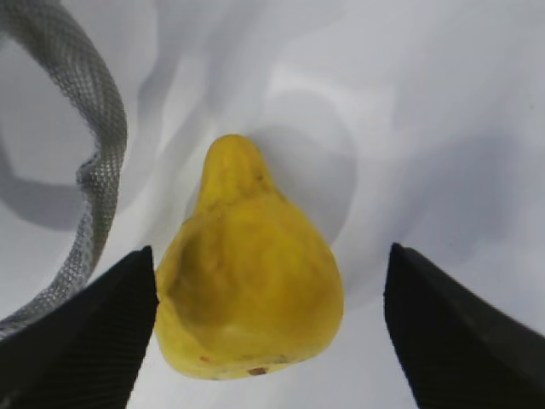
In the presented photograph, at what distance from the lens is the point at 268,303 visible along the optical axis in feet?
0.409

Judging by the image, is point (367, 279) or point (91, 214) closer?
point (91, 214)

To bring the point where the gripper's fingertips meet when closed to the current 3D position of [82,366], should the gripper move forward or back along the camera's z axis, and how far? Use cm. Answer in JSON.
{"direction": "back", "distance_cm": 4.4}

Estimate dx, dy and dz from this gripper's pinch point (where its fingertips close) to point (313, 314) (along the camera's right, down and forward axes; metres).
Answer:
(0.014, 0.014, 0.011)

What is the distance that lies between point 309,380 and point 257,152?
0.115m

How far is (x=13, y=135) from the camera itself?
174mm

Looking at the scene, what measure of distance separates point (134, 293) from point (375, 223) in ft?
0.405

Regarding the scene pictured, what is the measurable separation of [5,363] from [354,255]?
15.2 cm

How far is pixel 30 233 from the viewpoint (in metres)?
0.180

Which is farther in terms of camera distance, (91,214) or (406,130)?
(406,130)

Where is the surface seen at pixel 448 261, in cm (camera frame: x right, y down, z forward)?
(8.3, 3.5, 20.1)

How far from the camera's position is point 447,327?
86 millimetres

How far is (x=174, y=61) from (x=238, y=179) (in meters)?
0.062

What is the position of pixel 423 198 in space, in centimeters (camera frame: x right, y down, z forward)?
(6.9, 0.5, 19.5)

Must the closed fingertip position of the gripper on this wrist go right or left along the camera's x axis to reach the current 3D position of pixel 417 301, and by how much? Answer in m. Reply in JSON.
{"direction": "right", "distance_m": 0.035}

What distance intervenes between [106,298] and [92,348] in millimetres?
11

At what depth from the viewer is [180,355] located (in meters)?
0.134

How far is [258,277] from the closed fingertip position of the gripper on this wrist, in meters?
0.006

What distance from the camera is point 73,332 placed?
0.253 feet

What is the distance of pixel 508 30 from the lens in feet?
0.620

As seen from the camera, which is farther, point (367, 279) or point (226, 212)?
point (367, 279)

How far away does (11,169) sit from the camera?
176mm

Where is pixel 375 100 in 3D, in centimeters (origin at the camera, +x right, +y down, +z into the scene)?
(4.5, -4.0, 18.7)

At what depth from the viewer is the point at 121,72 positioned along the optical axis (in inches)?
6.87

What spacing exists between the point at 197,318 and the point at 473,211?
14.1 centimetres
